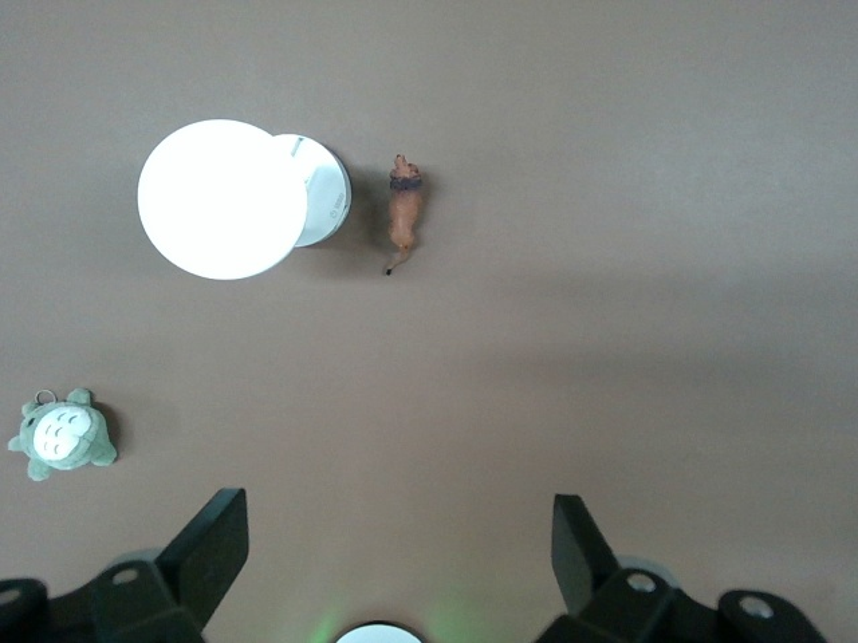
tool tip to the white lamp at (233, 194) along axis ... 219 millimeters
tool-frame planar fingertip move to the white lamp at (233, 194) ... 133 millimeters left; 138 millimeters up
